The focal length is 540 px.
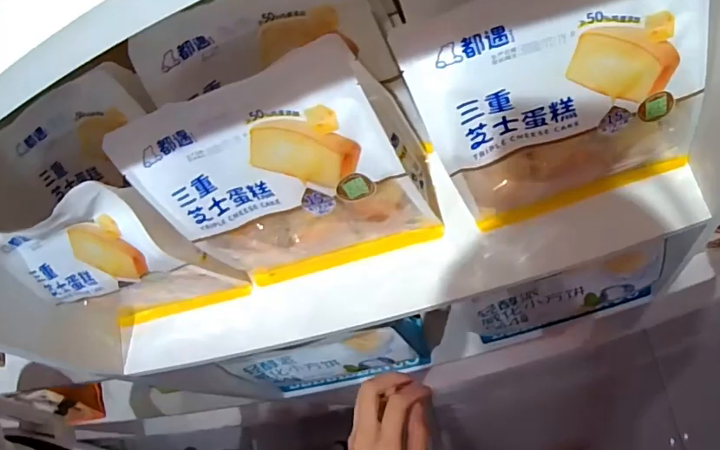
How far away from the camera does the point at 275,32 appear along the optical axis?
1.416 feet

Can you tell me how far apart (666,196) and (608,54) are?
18.9 cm

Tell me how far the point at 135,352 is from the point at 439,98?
0.494 metres

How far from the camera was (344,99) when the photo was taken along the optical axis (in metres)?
0.358

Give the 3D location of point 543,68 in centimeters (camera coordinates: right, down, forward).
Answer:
(12.2, -10.7, 33.6)

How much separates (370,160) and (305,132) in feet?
0.183

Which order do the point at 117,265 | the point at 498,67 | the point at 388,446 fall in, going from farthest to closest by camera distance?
the point at 117,265 > the point at 388,446 > the point at 498,67

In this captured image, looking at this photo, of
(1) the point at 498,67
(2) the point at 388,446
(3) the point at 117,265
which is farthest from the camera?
(3) the point at 117,265

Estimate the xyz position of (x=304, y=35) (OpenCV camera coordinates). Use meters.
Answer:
(-0.053, -0.155, 0.430)

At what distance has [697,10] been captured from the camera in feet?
0.940

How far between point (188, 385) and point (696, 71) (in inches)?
38.61

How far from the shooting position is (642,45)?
313 millimetres

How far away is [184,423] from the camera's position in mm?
1588

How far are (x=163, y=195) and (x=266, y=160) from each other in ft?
0.329

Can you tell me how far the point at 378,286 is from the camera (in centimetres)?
52.1

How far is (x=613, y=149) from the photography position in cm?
41.3

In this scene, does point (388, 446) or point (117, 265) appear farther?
point (117, 265)

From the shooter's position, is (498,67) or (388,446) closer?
(498,67)

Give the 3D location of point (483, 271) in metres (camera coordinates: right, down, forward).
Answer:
(0.115, 0.044, 0.491)

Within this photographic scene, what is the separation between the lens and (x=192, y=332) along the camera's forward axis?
594mm

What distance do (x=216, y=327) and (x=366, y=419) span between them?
0.241 meters

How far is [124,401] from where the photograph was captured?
1135 millimetres
